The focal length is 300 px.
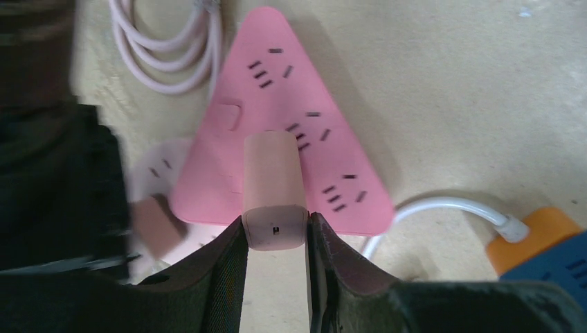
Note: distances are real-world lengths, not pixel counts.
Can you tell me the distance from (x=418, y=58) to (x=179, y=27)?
0.17m

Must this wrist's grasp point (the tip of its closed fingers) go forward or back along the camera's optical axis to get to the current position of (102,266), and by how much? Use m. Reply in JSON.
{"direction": "back", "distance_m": 0.029}

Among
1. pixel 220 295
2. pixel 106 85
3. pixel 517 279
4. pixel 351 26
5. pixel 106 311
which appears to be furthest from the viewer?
pixel 106 85

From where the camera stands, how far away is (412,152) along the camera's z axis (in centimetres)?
19.1

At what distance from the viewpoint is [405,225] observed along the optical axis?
20.5 cm

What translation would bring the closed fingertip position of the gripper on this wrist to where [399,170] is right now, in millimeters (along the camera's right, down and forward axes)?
(75, -23, 48)

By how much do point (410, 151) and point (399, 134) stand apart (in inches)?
0.50

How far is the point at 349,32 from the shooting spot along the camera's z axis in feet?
0.60

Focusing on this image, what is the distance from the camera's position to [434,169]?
189 millimetres

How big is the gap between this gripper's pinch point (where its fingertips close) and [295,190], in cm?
2.7

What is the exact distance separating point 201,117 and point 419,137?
16.2cm

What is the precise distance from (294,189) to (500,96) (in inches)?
5.22

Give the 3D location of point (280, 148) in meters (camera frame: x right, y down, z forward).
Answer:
(-0.008, -0.009, 0.138)

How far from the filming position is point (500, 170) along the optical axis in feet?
0.58

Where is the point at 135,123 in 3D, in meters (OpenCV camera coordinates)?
(-0.143, -0.040, 0.260)

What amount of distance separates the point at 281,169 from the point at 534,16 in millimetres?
153

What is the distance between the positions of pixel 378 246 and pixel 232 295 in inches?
5.60

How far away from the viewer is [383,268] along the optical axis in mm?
219

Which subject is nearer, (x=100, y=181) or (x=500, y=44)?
(x=100, y=181)

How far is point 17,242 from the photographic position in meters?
0.10

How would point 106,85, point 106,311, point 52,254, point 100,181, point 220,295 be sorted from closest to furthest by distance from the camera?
point 106,311
point 220,295
point 52,254
point 100,181
point 106,85

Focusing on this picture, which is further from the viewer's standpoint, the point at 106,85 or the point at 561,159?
the point at 106,85

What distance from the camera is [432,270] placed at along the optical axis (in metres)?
0.21

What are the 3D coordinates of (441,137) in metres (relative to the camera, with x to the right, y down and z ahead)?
(0.088, -0.019, 0.183)

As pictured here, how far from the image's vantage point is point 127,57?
0.794ft

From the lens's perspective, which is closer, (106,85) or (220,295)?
(220,295)

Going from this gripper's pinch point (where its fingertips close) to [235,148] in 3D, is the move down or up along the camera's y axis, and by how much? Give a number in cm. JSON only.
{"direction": "up", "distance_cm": 3.7}
